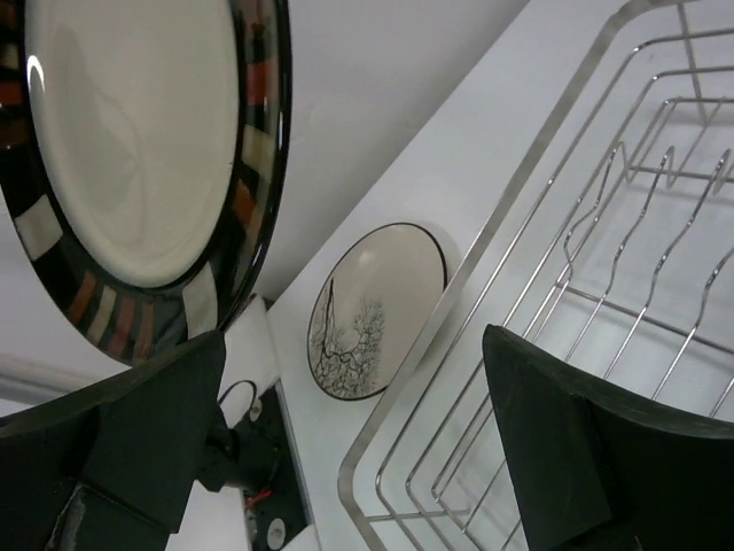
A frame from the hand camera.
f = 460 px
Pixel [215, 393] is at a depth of 139 mm.
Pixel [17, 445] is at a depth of 62 mm.
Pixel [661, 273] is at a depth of 321 mm.
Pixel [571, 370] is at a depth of 102 mm.
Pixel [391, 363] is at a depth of 466 mm.
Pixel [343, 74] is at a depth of 591 mm.
